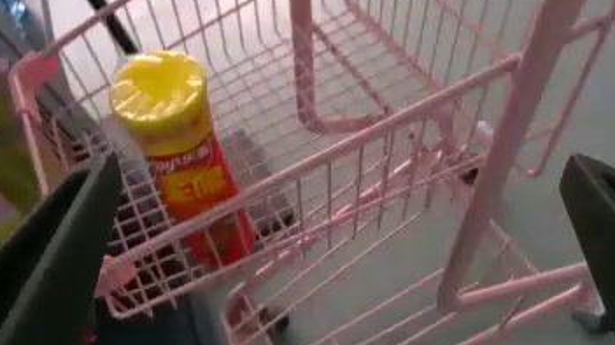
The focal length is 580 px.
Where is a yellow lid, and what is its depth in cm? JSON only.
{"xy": [158, 91], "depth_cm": 40.0}
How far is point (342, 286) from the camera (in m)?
1.12
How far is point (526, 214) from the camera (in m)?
1.14
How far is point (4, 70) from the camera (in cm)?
66.8
